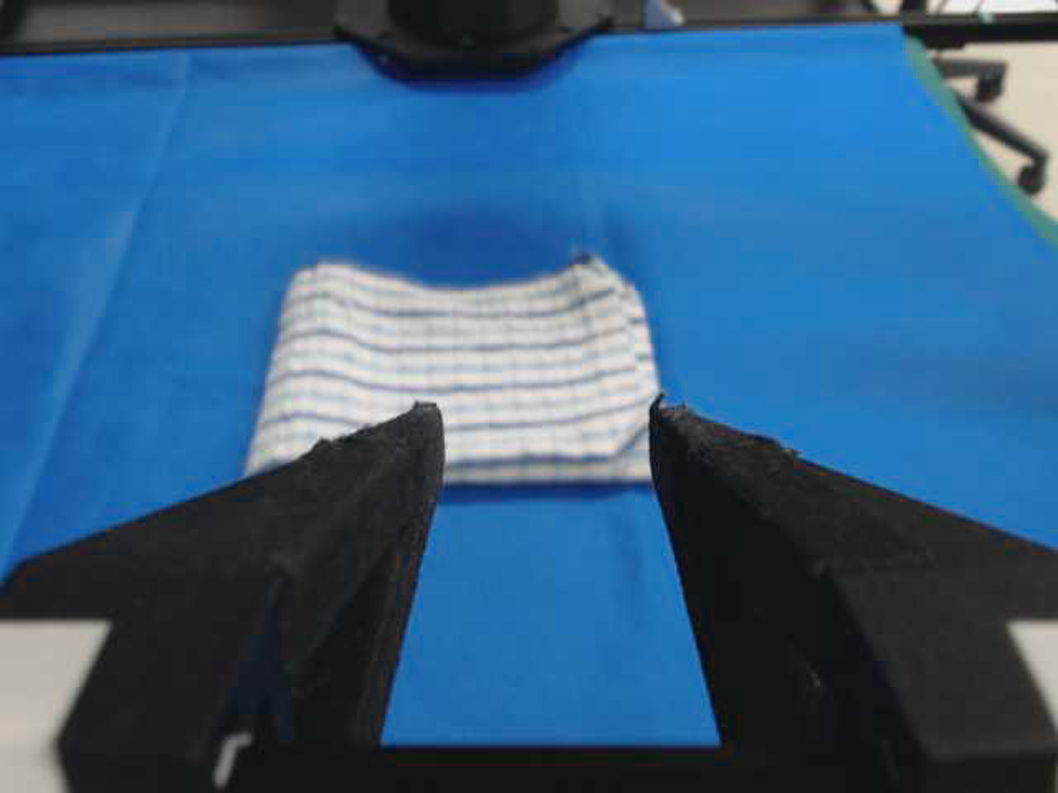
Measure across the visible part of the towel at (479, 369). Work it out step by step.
Physical span ≈ 18.2 cm
Edges: (270, 369), (655, 369)
Span in the image = 655 − 270 = 385 px
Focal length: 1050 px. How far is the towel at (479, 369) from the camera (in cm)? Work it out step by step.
Distance from the camera = focal length × physical span ÷ span in the image = 1050 × 18.2 ÷ 385 = 49.6 cm
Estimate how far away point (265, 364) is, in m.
0.519
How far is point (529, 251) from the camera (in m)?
0.589
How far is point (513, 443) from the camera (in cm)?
46.2
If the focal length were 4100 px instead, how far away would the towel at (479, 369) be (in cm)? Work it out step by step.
Distance from the camera = focal length × physical span ÷ span in the image = 4100 × 18.2 ÷ 385 = 193.8 cm
